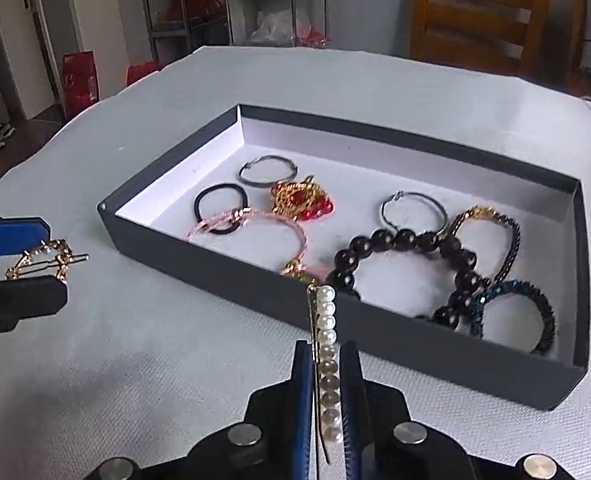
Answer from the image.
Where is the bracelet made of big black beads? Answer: It is inside the box, next to the dark braided bracelets.
Depth reading at the spot at pixel [358, 471] in centimetres? Answer: about 7 cm
Which is nearer in depth, the spot at pixel [538, 55] or the pearl hairpin located at [328, 352]? Answer: the pearl hairpin located at [328, 352]
Depth check: is the spot at pixel [309, 153] in front of the spot at pixel [369, 205] from the camera's point of view? Answer: no
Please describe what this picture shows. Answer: A gripper holds a hairpin with a row of white pearls in front of a dark-rimmed box of bracelets and other jewelry on a table with a pale cloth, and another gold piece is held at the left edge.
How far is the spot at pixel [114, 337] from me, looking through this camera in centimetres? Answer: about 22 cm
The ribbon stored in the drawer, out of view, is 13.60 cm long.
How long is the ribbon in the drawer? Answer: 13.60 cm
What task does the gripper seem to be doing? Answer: It seems to be moving small accessories into or out of a box, one piece at a time.
